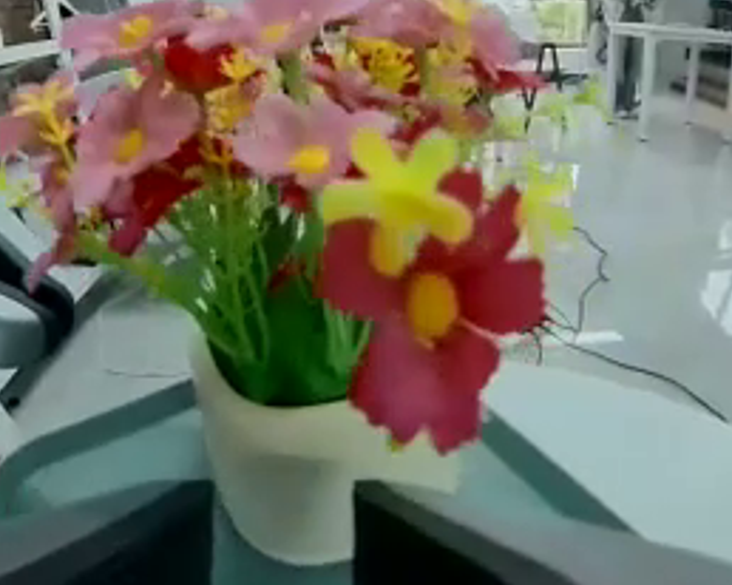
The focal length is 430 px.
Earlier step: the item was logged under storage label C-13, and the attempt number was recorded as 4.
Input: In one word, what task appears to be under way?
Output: Grasping
Input: Range to the cream pot at 299,464? Give it in meters. A rough figure will do. Tell me briefly.
Output: Around 0.13 metres.
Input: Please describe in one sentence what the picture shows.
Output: A cream pot of pink, red and yellow flowers stands on a blue-green surface in front of two dark gripper jaws, with a bright room and a glossy floor in the background.
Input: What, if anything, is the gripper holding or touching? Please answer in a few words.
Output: Apparently nothing; its jaws are open.
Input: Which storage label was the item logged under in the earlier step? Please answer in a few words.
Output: Storage label C-13
Input: What's the z-distance of point 305,540 from the camera? Give it in meters. A rough figure will do. Tell me briefly.
Output: 0.15 metres, roughly.
Input: Which has the larger depth value, point 602,424 or point 605,495? Tell me briefly.
Output: It's point 602,424.
